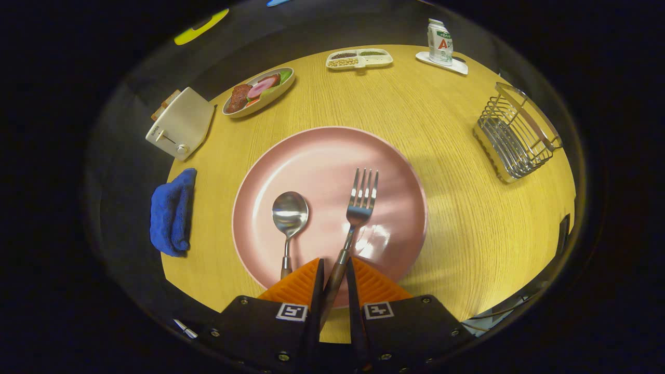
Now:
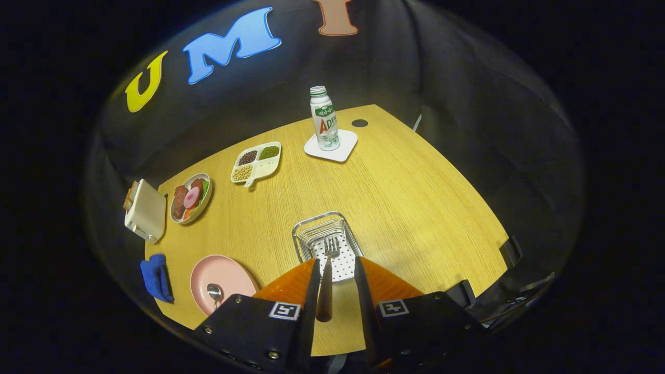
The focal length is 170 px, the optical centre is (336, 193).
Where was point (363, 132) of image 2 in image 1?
[466, 64]
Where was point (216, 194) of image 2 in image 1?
[301, 81]
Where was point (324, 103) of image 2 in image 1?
[444, 30]
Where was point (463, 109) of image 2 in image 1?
out of view
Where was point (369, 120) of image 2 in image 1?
[464, 59]
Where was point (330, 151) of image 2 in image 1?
[447, 65]
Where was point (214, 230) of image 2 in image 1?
[302, 112]
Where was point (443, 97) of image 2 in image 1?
out of view
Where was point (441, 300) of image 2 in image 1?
on the gripper
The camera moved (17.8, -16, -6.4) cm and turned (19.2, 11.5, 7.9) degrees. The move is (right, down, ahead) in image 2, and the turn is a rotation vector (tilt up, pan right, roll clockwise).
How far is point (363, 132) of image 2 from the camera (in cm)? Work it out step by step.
Match in image 1: (466, 64)
Lens distortion: too large to triangulate
Estimated depth ≈ 48.9 cm
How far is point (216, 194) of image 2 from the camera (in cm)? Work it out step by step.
Match in image 1: (301, 81)
Lens distortion: too large to triangulate
Estimated depth ≈ 40.9 cm
